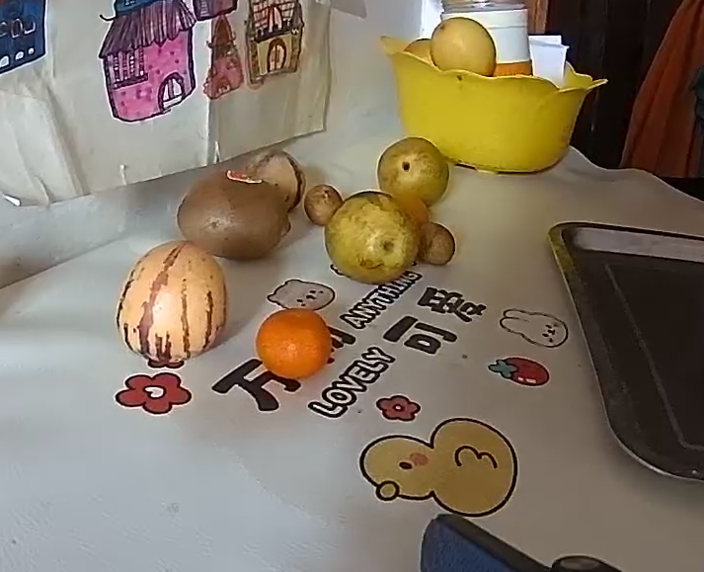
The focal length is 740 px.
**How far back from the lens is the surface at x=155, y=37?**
That's 42.1 centimeters.

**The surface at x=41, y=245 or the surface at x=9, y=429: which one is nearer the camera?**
The surface at x=9, y=429 is closest.

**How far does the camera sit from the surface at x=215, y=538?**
Depth: 23.0 centimeters.

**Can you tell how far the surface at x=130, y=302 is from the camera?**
About 30.8 centimeters from the camera.

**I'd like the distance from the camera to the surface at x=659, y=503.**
Roughly 27.5 centimeters.

